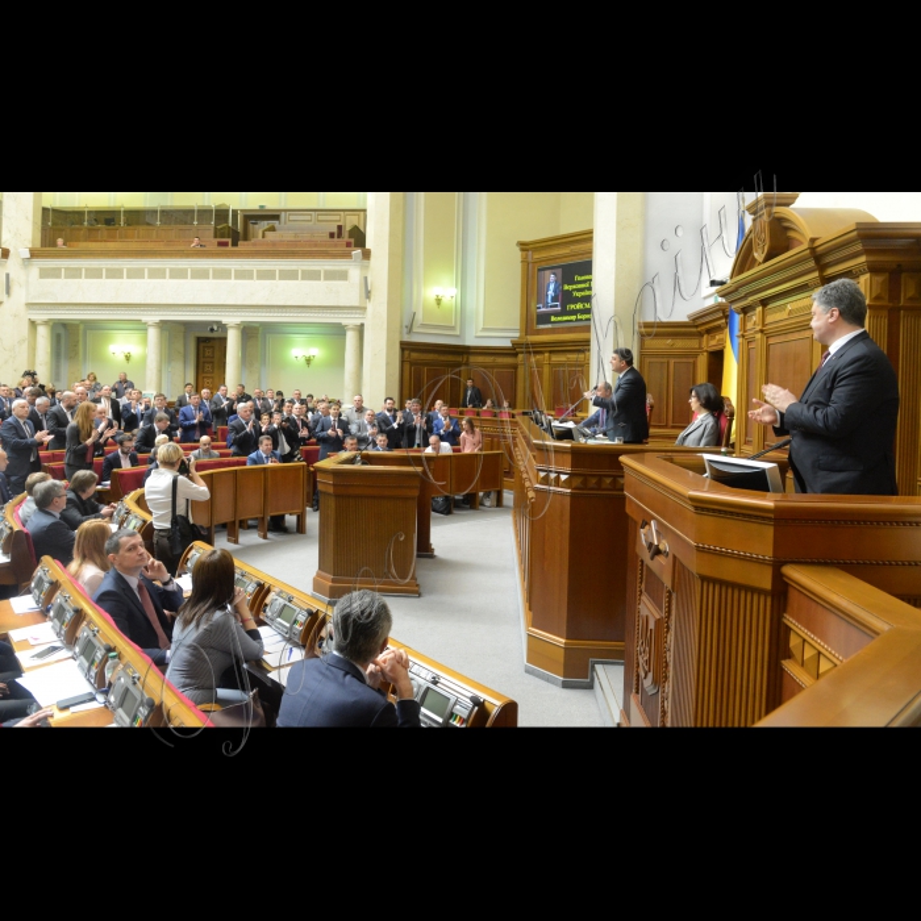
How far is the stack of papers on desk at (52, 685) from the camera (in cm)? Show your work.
Endpoints: (20, 681), (93, 689)
Actual size ≈ 26.5 cm
Size in the image = sqrt((93 - 20)^2 + (689 - 681)^2) = 73 px
Focal length ≈ 830 px
Depth = focal length * actual size / size in the image = 830 * 26.5 / 73 = 301.3 cm
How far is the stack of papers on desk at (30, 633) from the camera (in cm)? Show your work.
Endpoints: (12, 641), (54, 631)
Actual size ≈ 18.6 cm
Size in the image = sqrt((54 - 12)^2 + (641 - 631)^2) = 43 px
Depth = focal length * actual size / size in the image = 830 * 18.6 / 43 = 359.0 cm
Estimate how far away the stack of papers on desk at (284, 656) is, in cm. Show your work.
Endpoints: (266, 667), (304, 648)
Actual size ≈ 17.5 cm
Size in the image = sqrt((304 - 266)^2 + (667 - 648)^2) = 42 px
Depth = focal length * actual size / size in the image = 830 * 17.5 / 42 = 345.8 cm
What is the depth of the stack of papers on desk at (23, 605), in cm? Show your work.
Endpoints: (11, 607), (36, 602)
Actual size ≈ 12.1 cm
Size in the image = sqrt((36 - 11)^2 + (607 - 602)^2) = 25 px
Depth = focal length * actual size / size in the image = 830 * 12.1 / 25 = 401.7 cm
